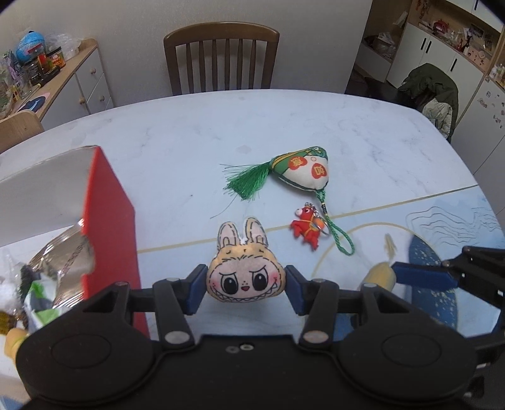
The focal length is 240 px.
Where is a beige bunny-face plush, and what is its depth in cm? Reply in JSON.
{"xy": [246, 271], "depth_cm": 13.6}
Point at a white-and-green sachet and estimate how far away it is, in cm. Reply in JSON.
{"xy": [303, 172], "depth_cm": 26.6}
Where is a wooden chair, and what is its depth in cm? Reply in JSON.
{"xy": [221, 31], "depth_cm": 69.2}
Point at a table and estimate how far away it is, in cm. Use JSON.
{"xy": [189, 132], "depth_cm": 34.0}
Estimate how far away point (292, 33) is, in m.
0.835
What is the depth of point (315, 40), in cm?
87.7
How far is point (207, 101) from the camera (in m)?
0.389
